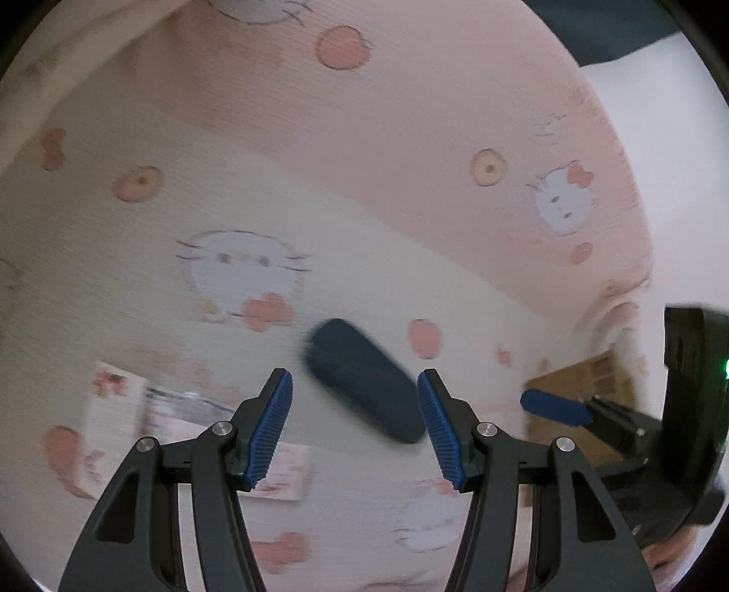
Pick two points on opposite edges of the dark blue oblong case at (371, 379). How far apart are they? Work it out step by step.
Real span ≈ 6.3 cm
Endpoints: (348, 406), (390, 358)
Apparent span = √((390 - 348)² + (406 - 358)²) = 64 px
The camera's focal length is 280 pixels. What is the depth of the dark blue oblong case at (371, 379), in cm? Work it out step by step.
Depth = focal length × real span / apparent span = 280 × 6.3 / 64 = 27.6 cm
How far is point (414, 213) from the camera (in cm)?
42.2
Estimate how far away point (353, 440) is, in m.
0.248
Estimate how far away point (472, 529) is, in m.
0.043
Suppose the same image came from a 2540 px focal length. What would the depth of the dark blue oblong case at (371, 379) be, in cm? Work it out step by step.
Depth = focal length × real span / apparent span = 2540 × 6.3 / 64 = 250.0 cm
